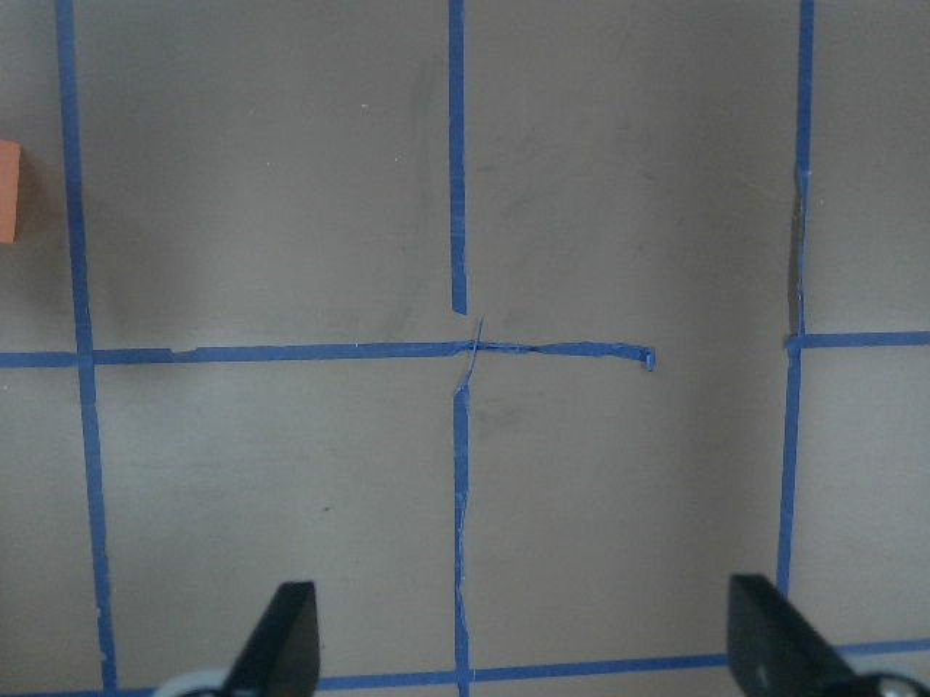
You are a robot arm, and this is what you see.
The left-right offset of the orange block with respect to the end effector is 296 mm left.
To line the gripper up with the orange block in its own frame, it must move 154 mm up.
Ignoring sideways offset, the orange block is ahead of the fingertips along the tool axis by 264 mm.
